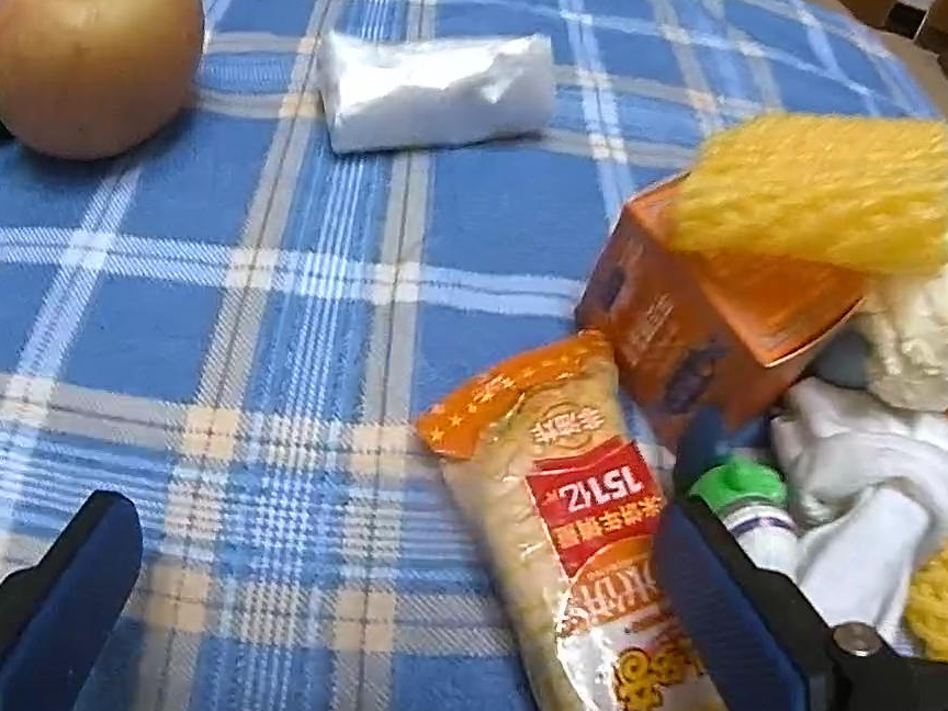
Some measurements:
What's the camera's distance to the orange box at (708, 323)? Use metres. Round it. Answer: 0.13 metres
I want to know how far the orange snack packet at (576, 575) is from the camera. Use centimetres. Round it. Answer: 11 centimetres
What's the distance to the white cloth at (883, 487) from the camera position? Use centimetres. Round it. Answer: 11 centimetres
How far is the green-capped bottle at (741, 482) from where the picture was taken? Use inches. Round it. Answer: 4 inches
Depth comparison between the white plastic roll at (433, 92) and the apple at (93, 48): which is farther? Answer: the white plastic roll
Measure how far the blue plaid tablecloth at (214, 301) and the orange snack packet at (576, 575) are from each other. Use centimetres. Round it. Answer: 11 centimetres
